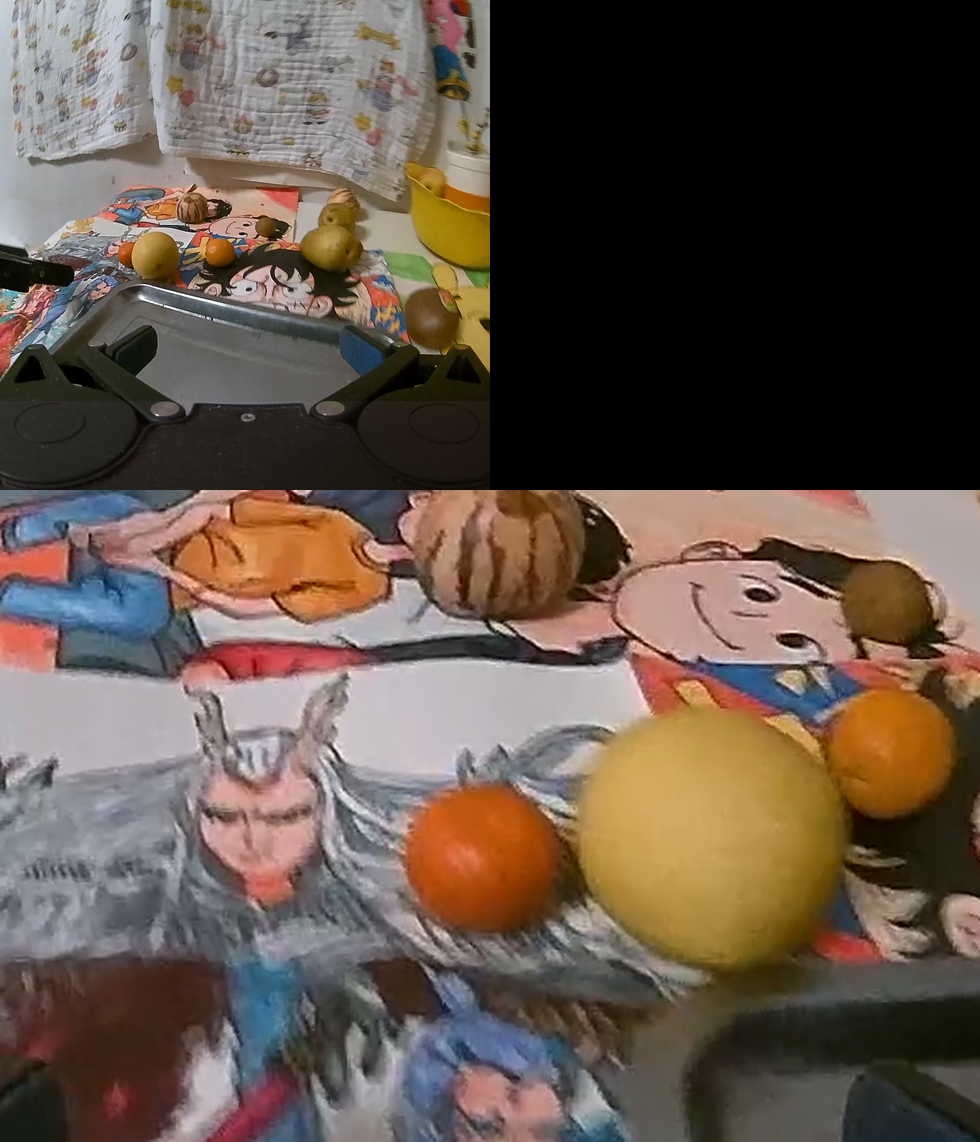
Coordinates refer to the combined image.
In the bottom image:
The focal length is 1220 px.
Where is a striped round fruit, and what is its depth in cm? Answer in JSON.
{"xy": [500, 536], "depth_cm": 35.3}
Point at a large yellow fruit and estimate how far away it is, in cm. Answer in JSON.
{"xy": [710, 842], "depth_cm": 24.3}
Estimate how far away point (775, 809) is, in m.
0.244
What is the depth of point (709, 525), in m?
0.438
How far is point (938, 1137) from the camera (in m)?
0.113
